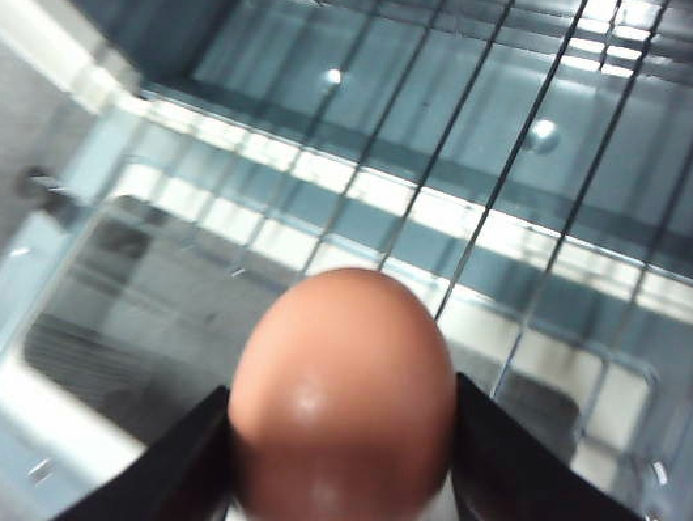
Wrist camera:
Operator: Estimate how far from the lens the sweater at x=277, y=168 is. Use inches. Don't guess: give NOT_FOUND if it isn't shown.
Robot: NOT_FOUND
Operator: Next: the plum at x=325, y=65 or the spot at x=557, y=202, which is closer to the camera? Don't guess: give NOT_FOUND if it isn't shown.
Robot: NOT_FOUND
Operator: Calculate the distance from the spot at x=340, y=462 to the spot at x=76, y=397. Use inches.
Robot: 9.4 in.
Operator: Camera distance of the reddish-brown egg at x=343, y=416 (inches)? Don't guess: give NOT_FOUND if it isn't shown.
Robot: 3.7 in.
